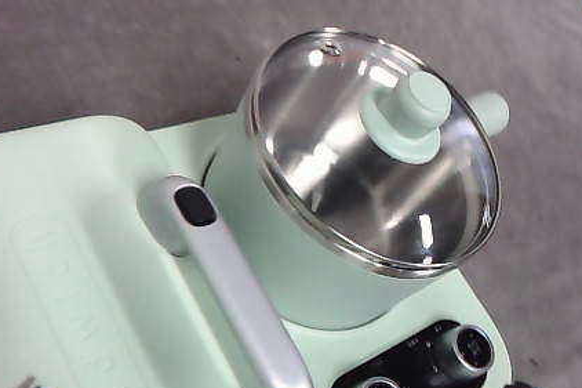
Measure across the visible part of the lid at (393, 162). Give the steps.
Physical span ≈ 15.6 cm
Edge pixels: (247, 92), (497, 212)
Apparent span = √((497 − 247)² + (212 − 92)²) = 277 px
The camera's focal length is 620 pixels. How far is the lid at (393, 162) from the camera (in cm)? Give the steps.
Distance from the camera = focal length × physical span / apparent span = 620 × 15.6 / 277 = 34.9 cm
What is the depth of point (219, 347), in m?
0.31
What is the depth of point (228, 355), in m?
0.30
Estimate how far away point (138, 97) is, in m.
0.48
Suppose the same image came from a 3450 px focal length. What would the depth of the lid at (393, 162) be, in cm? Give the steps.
Distance from the camera = focal length × physical span / apparent span = 3450 × 15.6 / 277 = 194.3 cm
